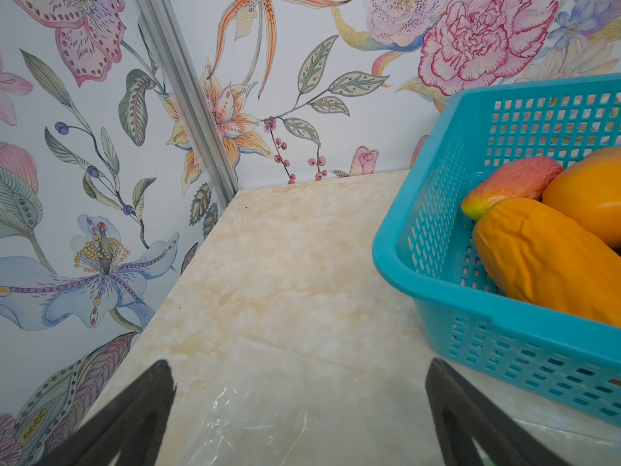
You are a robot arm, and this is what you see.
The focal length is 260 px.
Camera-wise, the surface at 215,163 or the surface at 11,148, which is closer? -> The surface at 11,148.
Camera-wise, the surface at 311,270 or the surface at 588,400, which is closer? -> The surface at 588,400.
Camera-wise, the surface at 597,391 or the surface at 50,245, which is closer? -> The surface at 597,391.
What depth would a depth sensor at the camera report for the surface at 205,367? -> Around 23.6 cm.
